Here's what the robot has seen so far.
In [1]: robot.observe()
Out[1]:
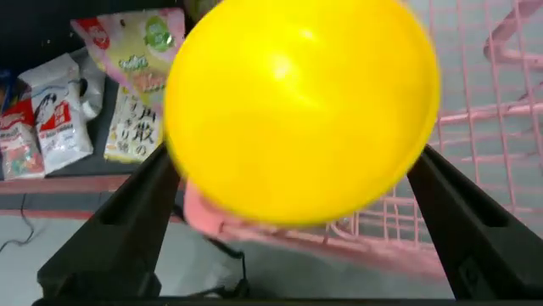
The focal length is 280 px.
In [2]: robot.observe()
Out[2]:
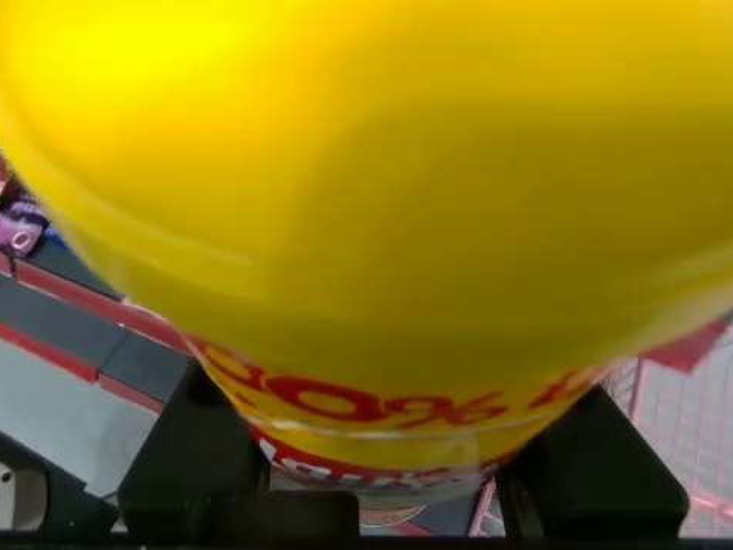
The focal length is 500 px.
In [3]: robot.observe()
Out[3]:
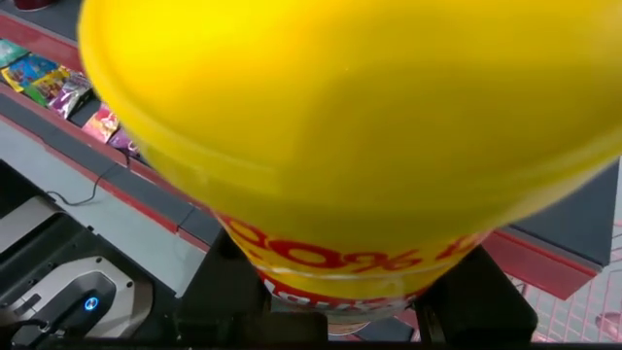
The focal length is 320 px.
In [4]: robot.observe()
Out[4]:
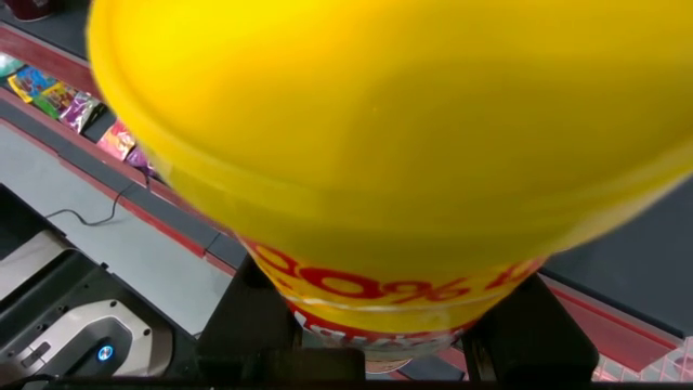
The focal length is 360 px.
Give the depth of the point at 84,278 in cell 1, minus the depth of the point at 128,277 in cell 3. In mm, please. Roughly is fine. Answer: -345
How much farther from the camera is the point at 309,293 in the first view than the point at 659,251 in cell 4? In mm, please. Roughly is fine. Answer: 532
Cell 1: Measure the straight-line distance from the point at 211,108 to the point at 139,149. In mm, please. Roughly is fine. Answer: 458
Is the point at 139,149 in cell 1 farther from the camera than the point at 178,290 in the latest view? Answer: no
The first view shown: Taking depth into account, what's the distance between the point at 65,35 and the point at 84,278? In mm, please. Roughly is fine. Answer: 721
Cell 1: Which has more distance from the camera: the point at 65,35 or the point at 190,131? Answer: point at 65,35
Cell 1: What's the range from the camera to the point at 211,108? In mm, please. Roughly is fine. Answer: 83
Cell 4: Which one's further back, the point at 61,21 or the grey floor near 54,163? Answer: grey floor near 54,163
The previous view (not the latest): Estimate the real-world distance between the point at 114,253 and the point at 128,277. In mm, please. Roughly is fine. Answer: 57
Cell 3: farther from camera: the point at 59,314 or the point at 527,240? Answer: point at 59,314
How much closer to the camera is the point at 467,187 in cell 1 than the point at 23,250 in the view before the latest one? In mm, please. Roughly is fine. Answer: 344
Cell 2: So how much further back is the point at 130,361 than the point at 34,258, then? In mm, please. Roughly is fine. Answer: 335
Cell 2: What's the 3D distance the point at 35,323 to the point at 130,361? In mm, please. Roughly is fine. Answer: 290
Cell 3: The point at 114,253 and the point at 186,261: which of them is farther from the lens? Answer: point at 186,261
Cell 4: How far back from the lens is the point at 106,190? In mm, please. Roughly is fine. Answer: 1420
